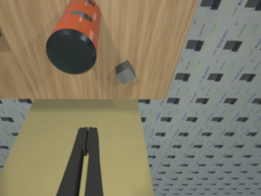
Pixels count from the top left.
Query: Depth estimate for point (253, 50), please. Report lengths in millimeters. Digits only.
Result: 1426
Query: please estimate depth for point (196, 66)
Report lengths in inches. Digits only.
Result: 58
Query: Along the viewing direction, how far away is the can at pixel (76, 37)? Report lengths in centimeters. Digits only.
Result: 16
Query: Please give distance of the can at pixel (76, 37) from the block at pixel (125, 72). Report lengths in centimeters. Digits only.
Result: 17
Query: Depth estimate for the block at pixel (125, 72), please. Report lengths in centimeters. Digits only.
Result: 32
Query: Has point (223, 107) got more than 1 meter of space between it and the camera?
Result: Yes
